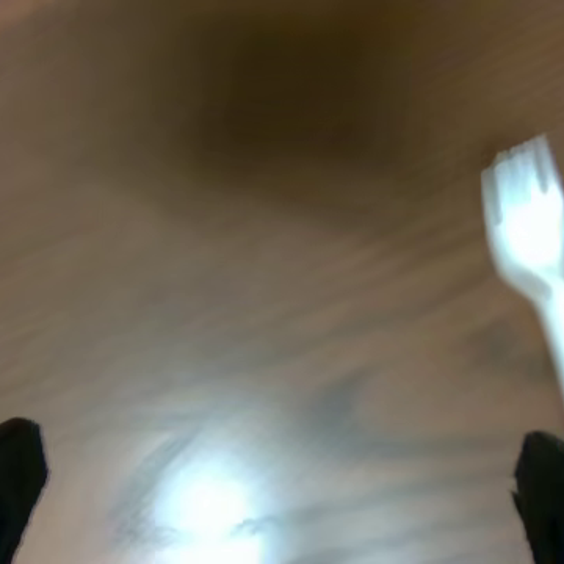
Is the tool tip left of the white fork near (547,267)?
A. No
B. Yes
B.
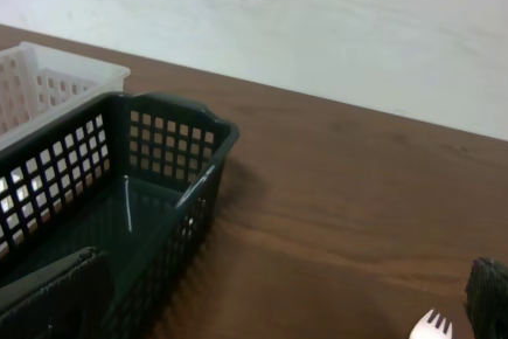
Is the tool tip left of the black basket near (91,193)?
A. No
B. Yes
A.
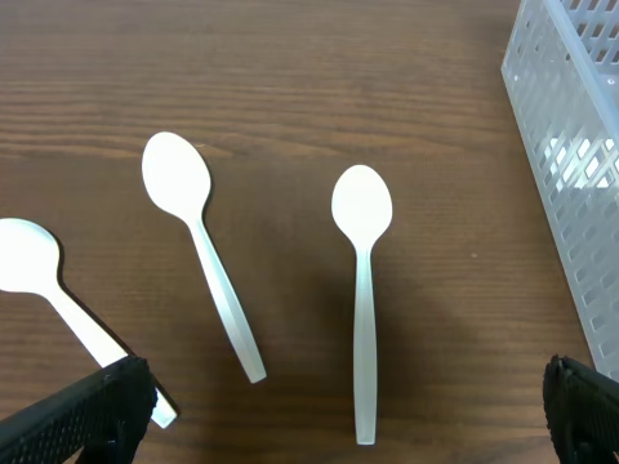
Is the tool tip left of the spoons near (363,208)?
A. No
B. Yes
B.
